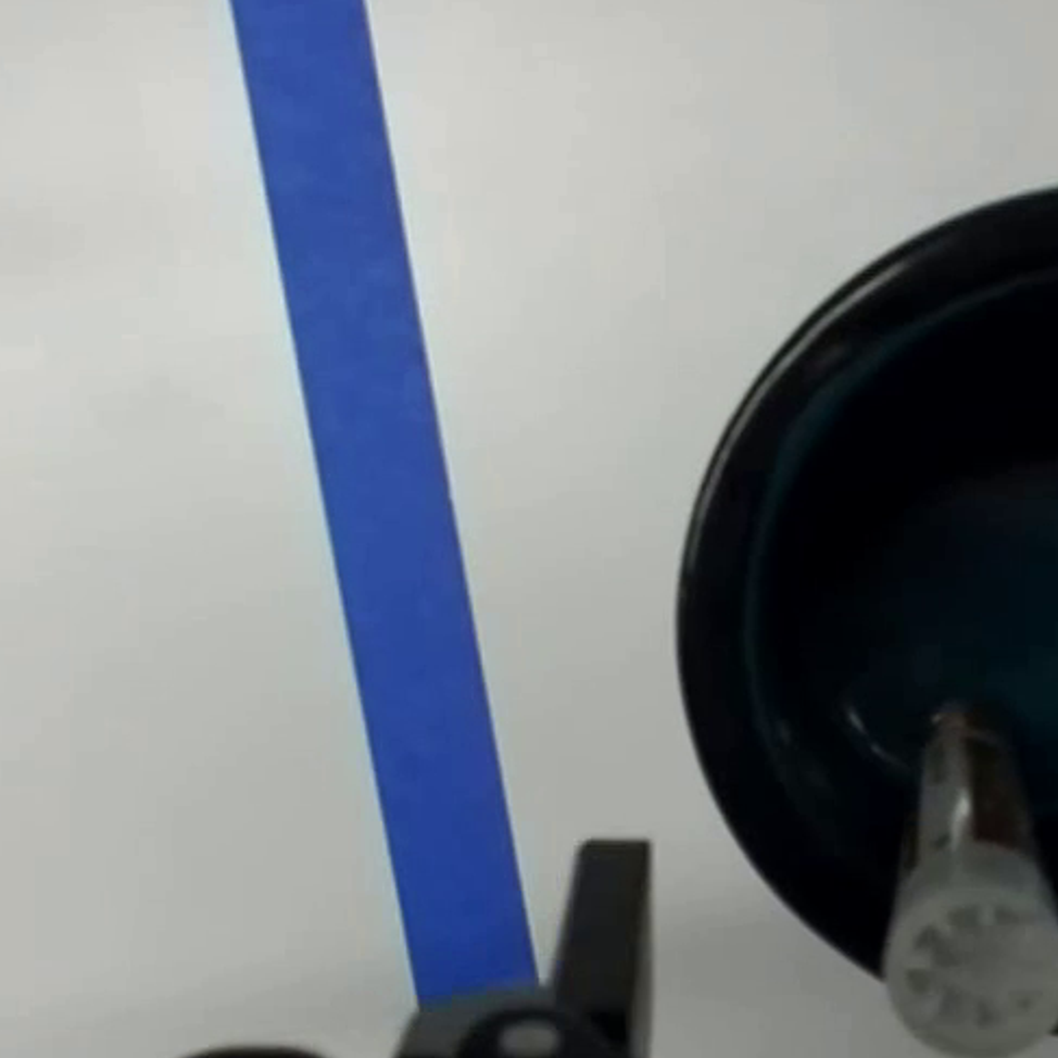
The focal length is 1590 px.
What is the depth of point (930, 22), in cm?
27.2
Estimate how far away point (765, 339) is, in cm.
28.1
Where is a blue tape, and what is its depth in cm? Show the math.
Pixel: (448, 796)
Edges: (321, 479), (442, 456)
Size in the image = √((442 − 321)² + (479 − 456)²) = 123 px
True size ≈ 2.3 cm
Distance = focal length × true size ÷ size in the image = 1590 × 2.3 ÷ 123 = 29.7 cm
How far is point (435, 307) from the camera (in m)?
0.285
